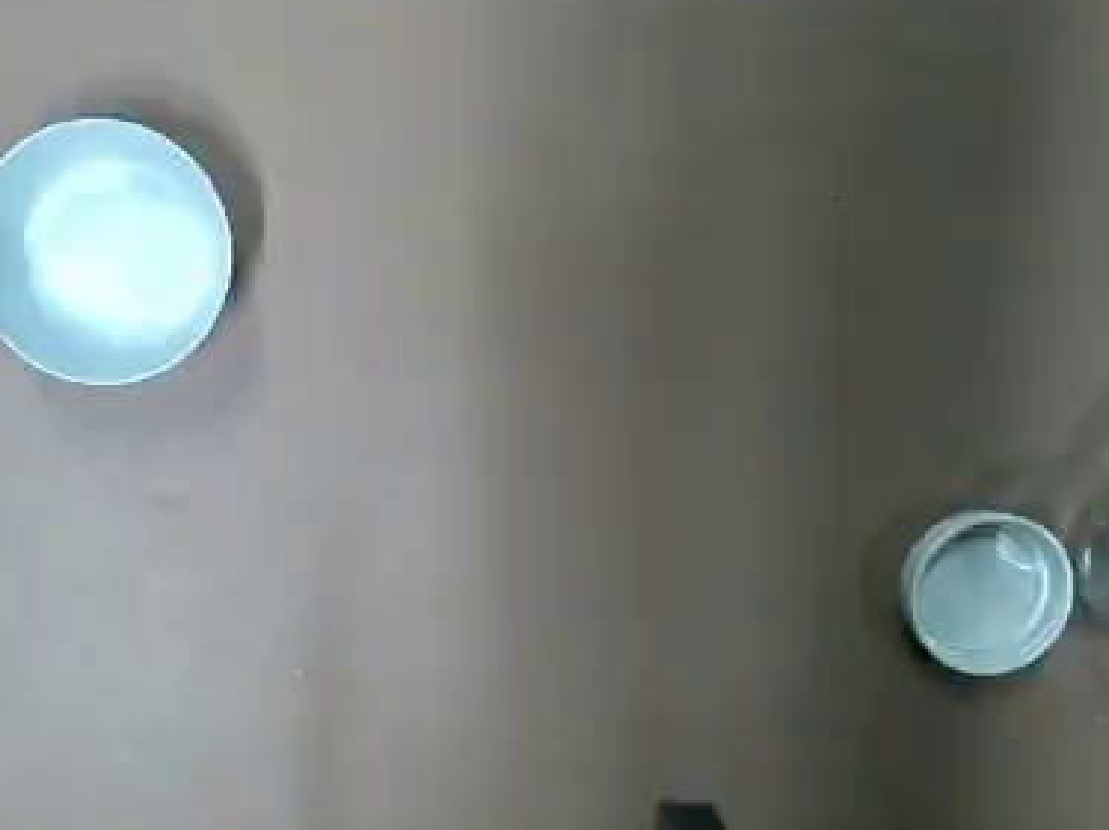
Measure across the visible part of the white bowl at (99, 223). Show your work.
True span ≈ 12.2 cm
Edges: (100, 120), (100, 383)
Apparent span = 383 - 120 = 263 px
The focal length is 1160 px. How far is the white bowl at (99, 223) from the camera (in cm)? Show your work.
Depth = focal length * true span / apparent span = 1160 * 12.2 / 263 = 53.8 cm
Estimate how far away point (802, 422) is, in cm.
58.0
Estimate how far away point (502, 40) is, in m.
0.549
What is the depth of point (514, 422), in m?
0.578
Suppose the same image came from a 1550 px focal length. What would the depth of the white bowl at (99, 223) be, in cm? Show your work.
Depth = focal length * true span / apparent span = 1550 * 12.2 / 263 = 71.9 cm
